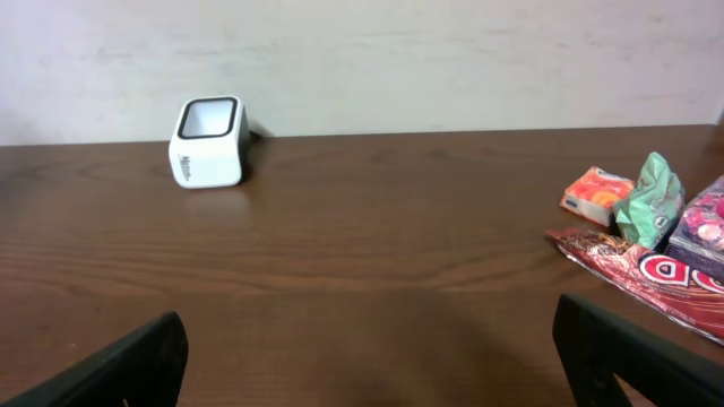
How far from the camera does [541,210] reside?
0.413 metres

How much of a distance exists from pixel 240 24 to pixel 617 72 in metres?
0.553

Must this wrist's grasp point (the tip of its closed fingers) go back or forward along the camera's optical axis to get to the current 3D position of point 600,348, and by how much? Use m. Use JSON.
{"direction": "back", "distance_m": 0.017}

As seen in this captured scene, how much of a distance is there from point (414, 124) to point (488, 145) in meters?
0.118

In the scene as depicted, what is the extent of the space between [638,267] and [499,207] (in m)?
0.146

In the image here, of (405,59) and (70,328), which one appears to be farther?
(405,59)

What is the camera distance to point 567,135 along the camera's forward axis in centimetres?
57.5

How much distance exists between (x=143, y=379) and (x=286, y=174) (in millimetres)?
440

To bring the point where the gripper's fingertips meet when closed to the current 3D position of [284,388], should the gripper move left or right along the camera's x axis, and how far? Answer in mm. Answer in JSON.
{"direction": "left", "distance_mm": 51}

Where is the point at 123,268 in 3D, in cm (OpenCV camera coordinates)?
(-23.4, 6.7, 36.4)

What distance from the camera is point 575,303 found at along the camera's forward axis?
86mm

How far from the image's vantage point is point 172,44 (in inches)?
21.19

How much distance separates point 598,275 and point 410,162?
0.896 feet

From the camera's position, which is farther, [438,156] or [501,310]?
[438,156]

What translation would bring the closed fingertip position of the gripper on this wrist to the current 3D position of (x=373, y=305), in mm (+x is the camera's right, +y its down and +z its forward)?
(13, 53, 216)

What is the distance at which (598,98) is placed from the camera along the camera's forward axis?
1.829ft

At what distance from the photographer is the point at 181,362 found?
0.095m

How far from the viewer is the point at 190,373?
0.267 meters

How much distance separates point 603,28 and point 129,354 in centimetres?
64.0

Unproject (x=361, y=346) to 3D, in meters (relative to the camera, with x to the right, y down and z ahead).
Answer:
(0.002, 0.110, 0.279)

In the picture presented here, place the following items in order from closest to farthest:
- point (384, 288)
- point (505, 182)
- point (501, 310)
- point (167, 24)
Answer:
point (501, 310) → point (384, 288) → point (505, 182) → point (167, 24)

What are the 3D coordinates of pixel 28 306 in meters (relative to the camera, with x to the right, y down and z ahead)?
(-0.297, 0.095, 0.328)

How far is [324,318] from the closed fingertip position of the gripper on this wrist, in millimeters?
219

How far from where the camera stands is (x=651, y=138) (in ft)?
1.803

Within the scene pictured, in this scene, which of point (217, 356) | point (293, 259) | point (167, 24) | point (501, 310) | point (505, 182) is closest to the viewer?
point (217, 356)

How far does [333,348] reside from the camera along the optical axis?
279 mm

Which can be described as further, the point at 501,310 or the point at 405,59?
the point at 405,59
